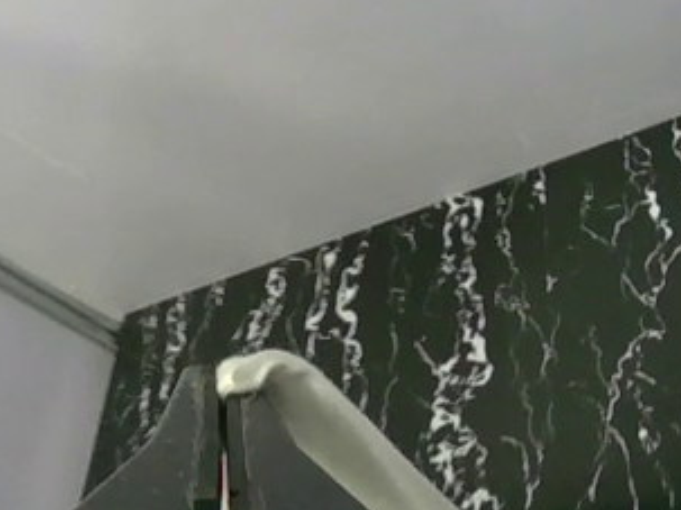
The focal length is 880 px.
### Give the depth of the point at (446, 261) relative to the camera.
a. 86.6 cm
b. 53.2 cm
a

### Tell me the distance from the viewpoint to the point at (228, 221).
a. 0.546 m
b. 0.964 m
b

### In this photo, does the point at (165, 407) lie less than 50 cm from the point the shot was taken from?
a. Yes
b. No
b

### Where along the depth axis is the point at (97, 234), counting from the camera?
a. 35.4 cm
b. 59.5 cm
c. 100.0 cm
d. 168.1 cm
c

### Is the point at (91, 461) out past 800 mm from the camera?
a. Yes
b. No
a

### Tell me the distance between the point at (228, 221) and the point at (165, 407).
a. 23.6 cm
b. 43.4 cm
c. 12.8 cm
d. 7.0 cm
a

